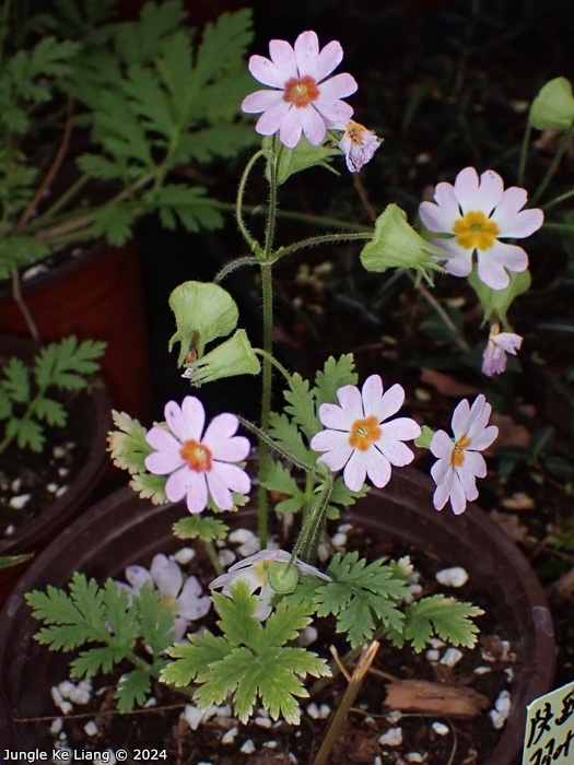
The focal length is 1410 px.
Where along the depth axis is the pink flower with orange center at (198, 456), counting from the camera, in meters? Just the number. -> 0.259
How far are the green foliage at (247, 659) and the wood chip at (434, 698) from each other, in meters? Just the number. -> 0.054
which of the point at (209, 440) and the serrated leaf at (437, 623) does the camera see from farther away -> serrated leaf at (437, 623)
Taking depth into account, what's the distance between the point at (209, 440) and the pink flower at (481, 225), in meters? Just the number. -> 0.078
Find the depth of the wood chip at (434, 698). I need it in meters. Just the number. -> 0.312
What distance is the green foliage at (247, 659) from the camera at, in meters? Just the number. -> 0.279
